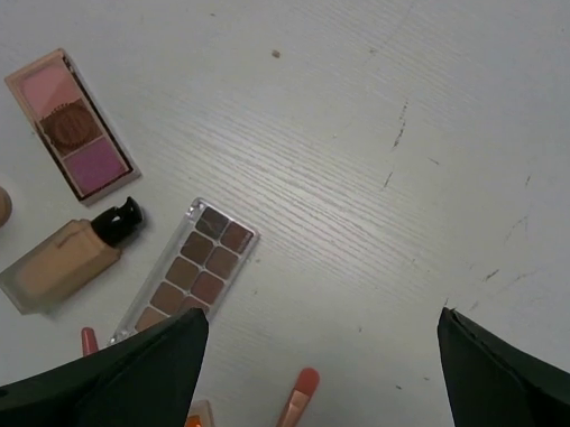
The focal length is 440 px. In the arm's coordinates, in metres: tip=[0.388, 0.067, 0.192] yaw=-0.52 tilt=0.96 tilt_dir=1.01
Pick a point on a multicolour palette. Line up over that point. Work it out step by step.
Multicolour palette: at (52, 95)
Spot straight below the gripper: (316, 309)
Gap right in the image ≈ -0.194 m
Gap up in the image ≈ 0.154 m
Image right, in the arm's axes = (cos(yaw), sin(yaw)) = (cos(-0.52), sin(-0.52)) = (0.868, -0.497)
Image up, in the arm's axes = (-sin(yaw), cos(yaw)) = (0.497, 0.868)
Move = gap right × image right + gap up × image up = -0.194 × (0.868, -0.497) + 0.154 × (0.497, 0.868) = (-0.092, 0.230) m
Goal = tip + move = (0.388, 0.067) + (-0.092, 0.230) = (0.296, 0.297) m
Distance to move = √((-0.092)² + 0.230²) = 0.248 m
Already lined up (within 0.02 m)? 0.248 ≥ 0.02, so no
